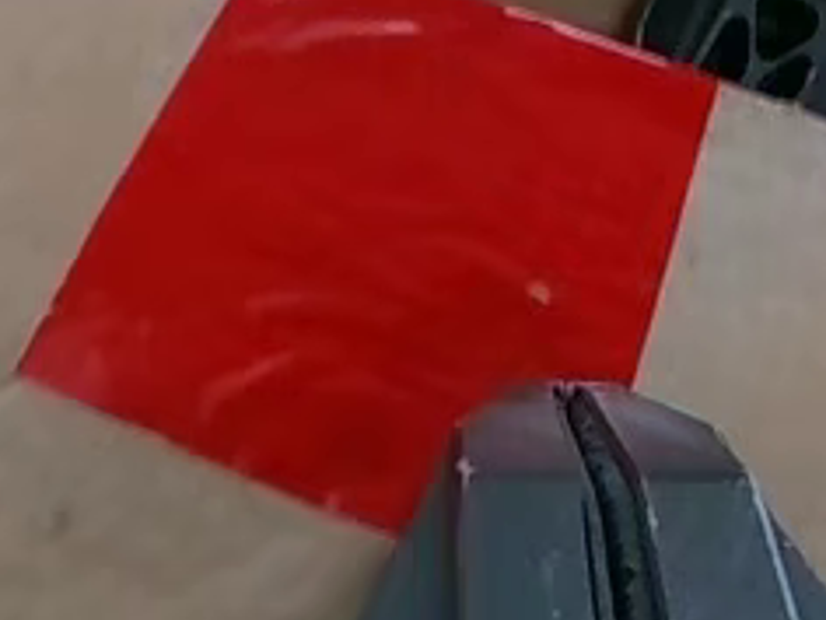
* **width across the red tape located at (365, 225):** 0.045 metres
